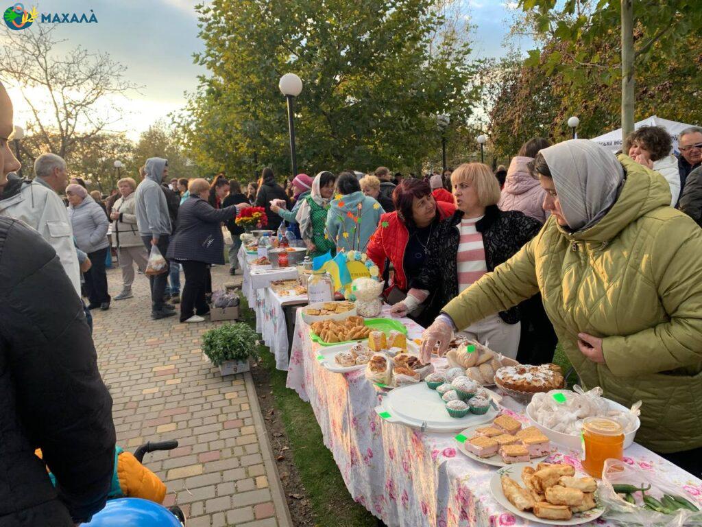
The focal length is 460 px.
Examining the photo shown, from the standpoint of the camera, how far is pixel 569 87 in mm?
14648

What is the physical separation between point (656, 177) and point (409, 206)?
183cm

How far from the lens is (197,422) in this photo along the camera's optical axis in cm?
402

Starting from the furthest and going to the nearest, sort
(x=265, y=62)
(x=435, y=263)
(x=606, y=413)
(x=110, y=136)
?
1. (x=110, y=136)
2. (x=265, y=62)
3. (x=435, y=263)
4. (x=606, y=413)

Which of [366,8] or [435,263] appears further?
[366,8]

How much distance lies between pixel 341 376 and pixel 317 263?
1.53m

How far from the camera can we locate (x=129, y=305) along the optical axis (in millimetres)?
8352

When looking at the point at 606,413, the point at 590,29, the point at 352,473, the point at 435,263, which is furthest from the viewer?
the point at 590,29

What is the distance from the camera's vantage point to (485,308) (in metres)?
2.26

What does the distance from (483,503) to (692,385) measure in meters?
0.90

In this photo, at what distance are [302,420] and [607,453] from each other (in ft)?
9.67

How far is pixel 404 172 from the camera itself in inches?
997

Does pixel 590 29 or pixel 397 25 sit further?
pixel 397 25

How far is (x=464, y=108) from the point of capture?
480 inches

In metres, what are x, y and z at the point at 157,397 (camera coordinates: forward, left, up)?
(4.59, 1.95, -1.35)

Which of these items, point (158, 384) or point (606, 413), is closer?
point (606, 413)

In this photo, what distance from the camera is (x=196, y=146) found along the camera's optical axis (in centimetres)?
1253

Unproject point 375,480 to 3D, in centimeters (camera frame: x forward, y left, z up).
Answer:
(238, -13, -113)

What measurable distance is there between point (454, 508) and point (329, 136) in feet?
34.4

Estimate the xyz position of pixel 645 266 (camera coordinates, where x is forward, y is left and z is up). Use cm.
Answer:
(152, -98, -1)

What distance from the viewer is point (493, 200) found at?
2.90m

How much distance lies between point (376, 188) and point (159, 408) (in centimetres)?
369

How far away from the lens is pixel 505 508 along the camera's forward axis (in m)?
1.22
